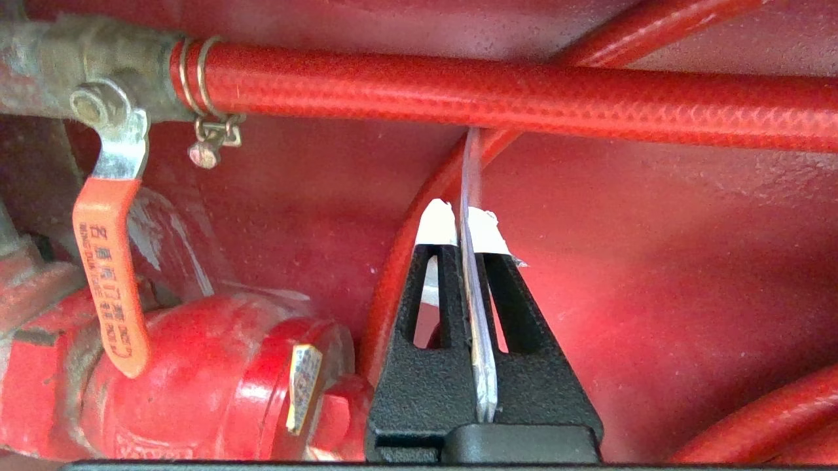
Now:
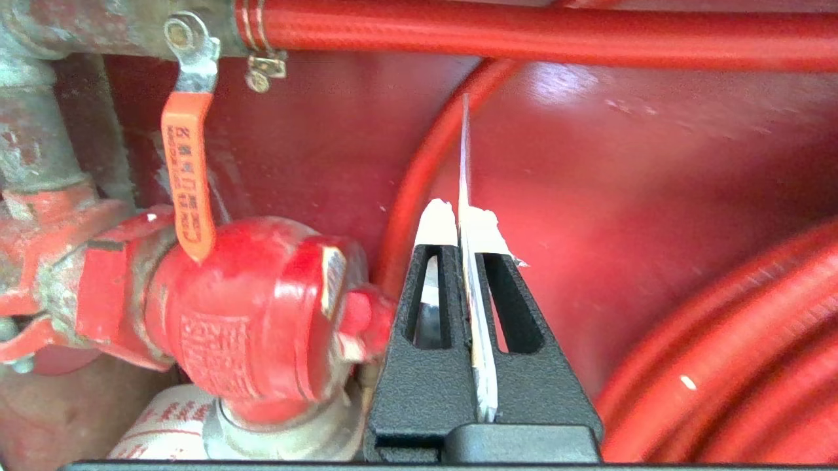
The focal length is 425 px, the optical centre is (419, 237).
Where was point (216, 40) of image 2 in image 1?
[142, 112]
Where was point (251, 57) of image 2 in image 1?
[197, 122]
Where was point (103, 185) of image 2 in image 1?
[59, 238]
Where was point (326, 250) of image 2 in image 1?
[296, 350]
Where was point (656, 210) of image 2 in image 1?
[694, 283]
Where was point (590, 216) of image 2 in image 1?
[614, 287]
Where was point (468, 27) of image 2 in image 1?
[466, 91]
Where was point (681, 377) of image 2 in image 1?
out of view
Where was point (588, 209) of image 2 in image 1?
[611, 279]
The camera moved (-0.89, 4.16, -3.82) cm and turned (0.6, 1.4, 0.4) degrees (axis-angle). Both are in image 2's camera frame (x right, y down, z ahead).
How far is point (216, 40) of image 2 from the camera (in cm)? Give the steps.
Same point in image 1: (142, 112)
Lens distortion: small
Without the rotation = (142, 112) rotated by (-0.6, -1.4, -0.4) degrees = (127, 117)
Shift in x = 127 - 216 = -89 px
Pixels from centre = 127 - 419 = -292 px
Depth = (focal length * move right - pixels from centre * move ahead) / shift = (425 * (-0.89) - (-292) * (-3.82)) / (-89) = (-378.25 - 1115.44) / (-89) = -1493.69 / (-89) = 16.8 cm
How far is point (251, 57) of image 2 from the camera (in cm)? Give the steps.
Same point in image 1: (197, 122)
Lens distortion: small
Without the rotation = (197, 122) rotated by (-0.6, -1.4, -0.4) degrees = (183, 127)
Shift in y = 127 - 57 = 70 px
Pixels from centre = 127 - 237 = -110 px
Depth = (focal length * move down - pixels from centre * move ahead) / shift = (425 * 4.16 - (-110) * (-3.82)) / 70 = (1768 - 420.2) / 70 = 1347.8 / 70 = 19.3 cm
